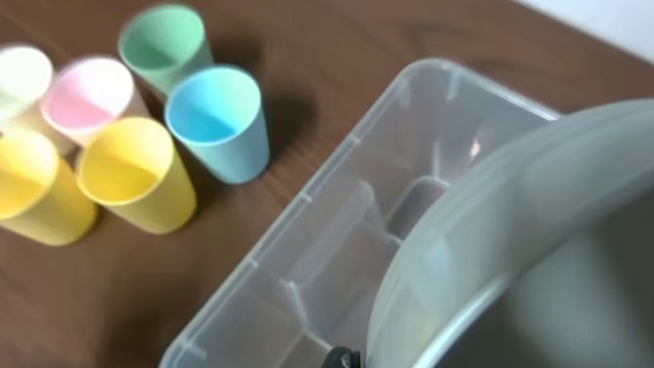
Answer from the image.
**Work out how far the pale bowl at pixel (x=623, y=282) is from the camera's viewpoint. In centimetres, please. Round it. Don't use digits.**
Thirteen centimetres.

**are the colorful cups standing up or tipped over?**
standing upright

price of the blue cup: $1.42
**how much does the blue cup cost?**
$1.42

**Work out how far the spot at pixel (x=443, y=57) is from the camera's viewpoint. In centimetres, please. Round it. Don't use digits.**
Fifty-three centimetres.

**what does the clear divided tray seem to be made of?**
plastic

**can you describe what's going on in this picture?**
a group of pastel cups in yellow, pink, green, blue and a whitish shade sits on a brown wood-look surface. next to them is a clear divided container, and a big pale rounded object fills the right side up close. the picture is a bit blurry.

